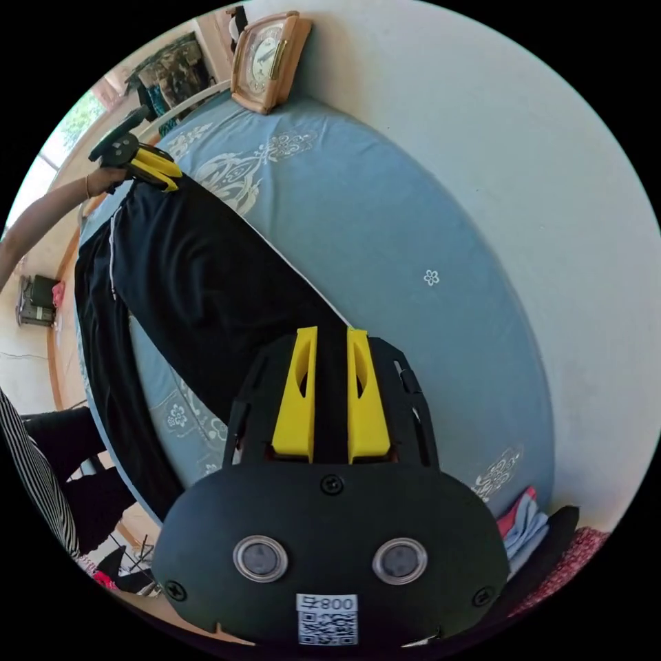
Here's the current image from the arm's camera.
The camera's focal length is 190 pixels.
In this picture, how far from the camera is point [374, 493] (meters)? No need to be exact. 0.04 m.
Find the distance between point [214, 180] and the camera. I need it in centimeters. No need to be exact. 24 cm.
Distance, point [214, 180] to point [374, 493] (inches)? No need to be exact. 17 in.
